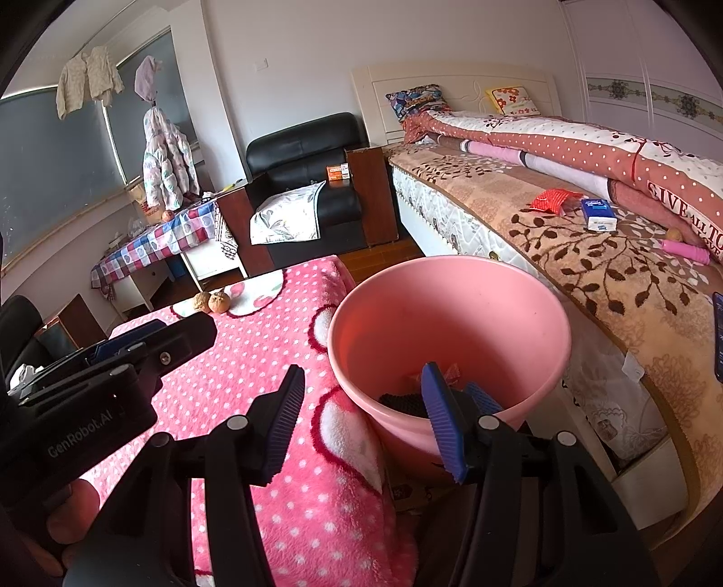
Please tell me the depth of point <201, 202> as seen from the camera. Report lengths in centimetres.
Approx. 142.2 centimetres.
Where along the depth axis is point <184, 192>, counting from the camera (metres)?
Approx. 1.512 metres.
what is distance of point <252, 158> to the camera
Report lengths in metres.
Approx. 1.662 metres.
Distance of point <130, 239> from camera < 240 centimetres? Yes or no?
Yes.
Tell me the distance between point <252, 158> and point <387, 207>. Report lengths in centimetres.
Approx. 106.0 centimetres.
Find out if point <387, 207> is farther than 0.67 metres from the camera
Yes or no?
Yes.
